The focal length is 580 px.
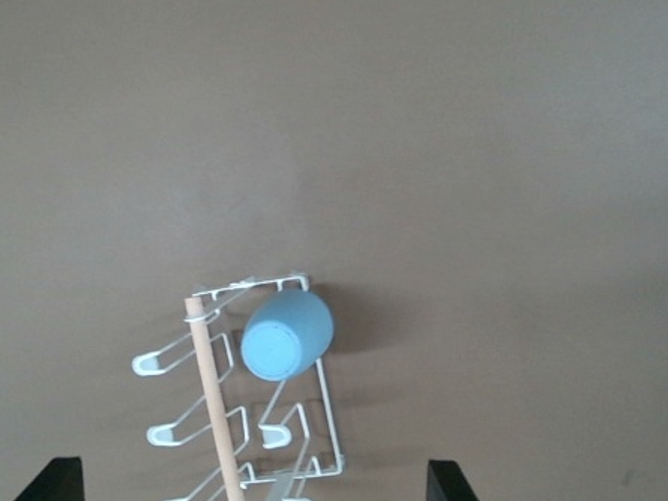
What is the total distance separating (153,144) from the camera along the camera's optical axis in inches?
25.42

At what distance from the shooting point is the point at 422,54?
0.60 metres

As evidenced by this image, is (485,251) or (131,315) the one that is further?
(131,315)

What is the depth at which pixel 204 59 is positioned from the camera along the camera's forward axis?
63.0cm

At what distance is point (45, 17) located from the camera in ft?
2.13

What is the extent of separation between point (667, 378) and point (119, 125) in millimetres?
641

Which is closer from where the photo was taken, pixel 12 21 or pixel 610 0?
pixel 610 0

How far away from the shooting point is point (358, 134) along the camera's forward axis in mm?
617

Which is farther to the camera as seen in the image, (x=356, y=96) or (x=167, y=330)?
(x=167, y=330)

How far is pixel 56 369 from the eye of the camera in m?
0.69

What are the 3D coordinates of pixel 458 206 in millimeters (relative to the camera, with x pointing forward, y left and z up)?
(612, -127, 45)

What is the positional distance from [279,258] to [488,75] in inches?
11.17

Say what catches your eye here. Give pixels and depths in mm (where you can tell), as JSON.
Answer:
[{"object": "cup", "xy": [287, 335], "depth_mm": 478}, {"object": "holder", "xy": [219, 449]}]

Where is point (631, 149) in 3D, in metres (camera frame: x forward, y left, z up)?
(0.587, -0.287, 0.098)

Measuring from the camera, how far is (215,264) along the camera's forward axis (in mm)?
650

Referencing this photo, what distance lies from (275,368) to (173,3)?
1.360 ft

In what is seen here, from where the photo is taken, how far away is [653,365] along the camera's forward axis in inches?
23.73

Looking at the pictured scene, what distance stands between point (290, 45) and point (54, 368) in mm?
472
